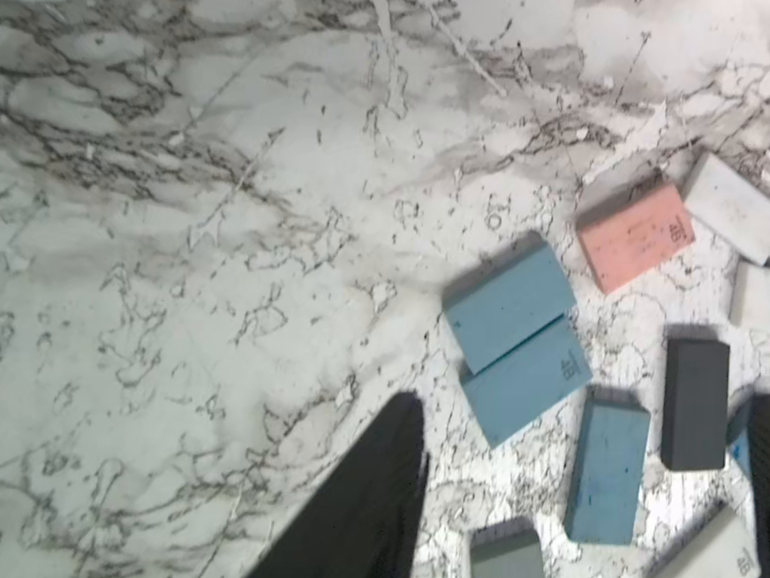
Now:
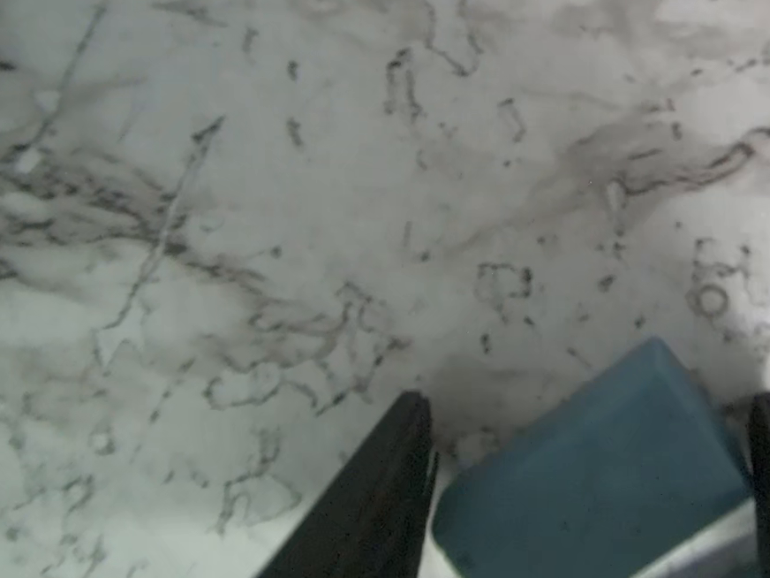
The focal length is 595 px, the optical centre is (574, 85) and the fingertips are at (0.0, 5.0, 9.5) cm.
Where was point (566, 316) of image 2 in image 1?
[432, 226]
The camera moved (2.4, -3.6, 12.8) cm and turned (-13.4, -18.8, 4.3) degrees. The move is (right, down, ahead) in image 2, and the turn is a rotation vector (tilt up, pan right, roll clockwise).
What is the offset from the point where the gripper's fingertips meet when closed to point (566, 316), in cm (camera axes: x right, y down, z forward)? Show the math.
Same point in image 1: (432, 226)
Lens distortion: small
Without the rotation = (432, 226) rotated by (13.4, 18.8, -4.3) degrees = (637, 84)
Parallax in y = 84 - 316 = -232 px
Pixels from centre = 84 - 85 = -1 px
Depth = (focal length * move down - pixels from centre * move ahead) / parallax = (595 * (-3.6) - (-1) * 12.8) / (-232) = (-2142 - (-12.8)) / (-232) = -2129.2 / (-232) = 9.2 cm
Right of the camera: about -0.1 cm
Down from the camera: about 3.3 cm
Offset = (right, down, depth) - fingertips = (-0.1, 3.3, 9.2) - (0.0, 5.0, 9.5) = (-0.1, -1.7, -0.3) cm
Between the fingers? maybe
